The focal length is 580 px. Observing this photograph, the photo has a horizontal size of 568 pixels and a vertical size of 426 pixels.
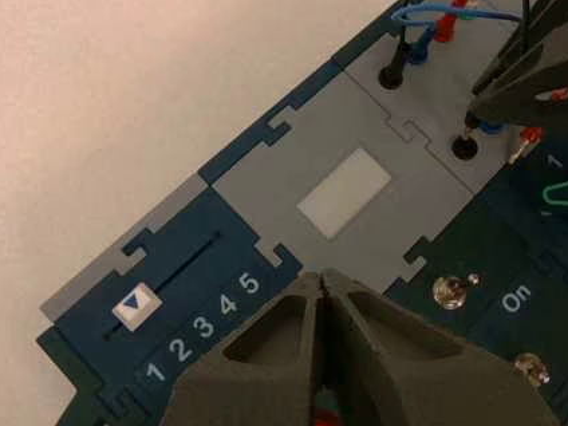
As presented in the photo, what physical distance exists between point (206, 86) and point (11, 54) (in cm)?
13.7

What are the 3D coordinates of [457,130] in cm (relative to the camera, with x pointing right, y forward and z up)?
(9.6, 31.9, 4.6)

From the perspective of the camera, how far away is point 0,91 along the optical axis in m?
0.39

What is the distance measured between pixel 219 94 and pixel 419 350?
336 millimetres

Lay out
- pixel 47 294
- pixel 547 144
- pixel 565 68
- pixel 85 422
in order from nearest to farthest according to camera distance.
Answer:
pixel 565 68 < pixel 85 422 < pixel 547 144 < pixel 47 294

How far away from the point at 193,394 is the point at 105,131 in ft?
1.11

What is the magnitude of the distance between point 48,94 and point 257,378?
361mm

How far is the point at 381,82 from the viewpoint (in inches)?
12.60

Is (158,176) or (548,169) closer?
(548,169)

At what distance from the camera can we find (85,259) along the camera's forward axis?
0.37 metres

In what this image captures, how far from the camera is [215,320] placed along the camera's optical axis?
0.28m

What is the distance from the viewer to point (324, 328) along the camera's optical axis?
4.79 inches

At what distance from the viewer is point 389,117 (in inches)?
12.48

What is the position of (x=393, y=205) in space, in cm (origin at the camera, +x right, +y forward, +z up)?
(5.7, 30.4, 0.4)

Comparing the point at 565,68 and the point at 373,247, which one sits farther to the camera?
the point at 373,247

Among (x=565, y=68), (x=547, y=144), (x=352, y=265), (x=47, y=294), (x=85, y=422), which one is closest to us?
(x=565, y=68)

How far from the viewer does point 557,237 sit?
1.013 ft

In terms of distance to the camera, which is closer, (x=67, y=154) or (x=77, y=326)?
(x=77, y=326)

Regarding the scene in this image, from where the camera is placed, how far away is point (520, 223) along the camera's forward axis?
1.012 feet

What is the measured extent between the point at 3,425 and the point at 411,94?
0.30 metres

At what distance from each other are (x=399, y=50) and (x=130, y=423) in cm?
23.3

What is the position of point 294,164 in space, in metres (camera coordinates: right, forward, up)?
(0.005, 0.304, 0.026)

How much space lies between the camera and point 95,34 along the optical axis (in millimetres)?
407
